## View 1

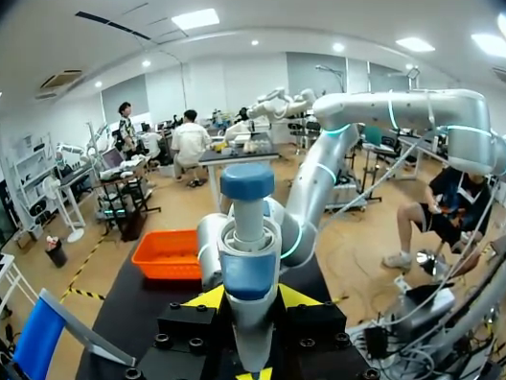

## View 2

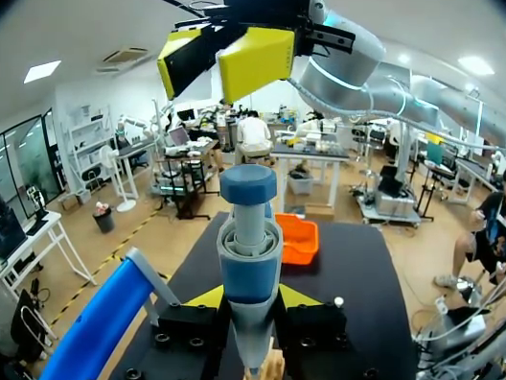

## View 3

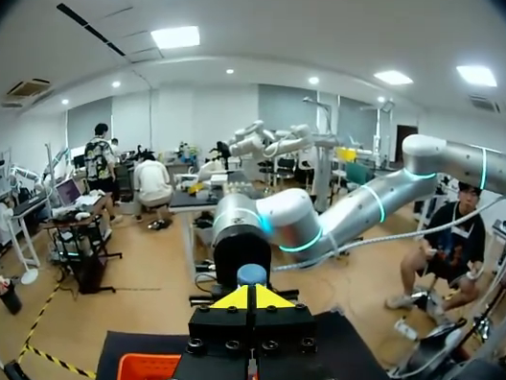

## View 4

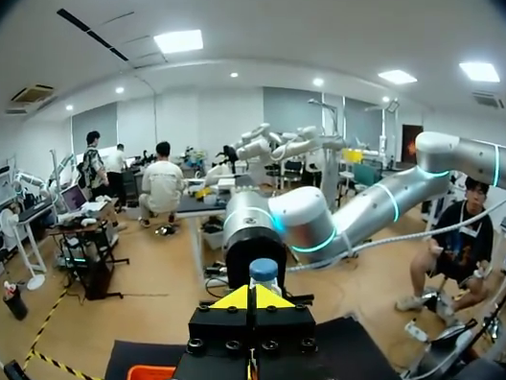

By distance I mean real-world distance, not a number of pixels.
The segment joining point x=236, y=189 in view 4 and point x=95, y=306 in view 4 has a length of 5.5 ft.
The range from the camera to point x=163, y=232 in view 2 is 6.7 ft.
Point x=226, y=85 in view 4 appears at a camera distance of 14.5 ft.
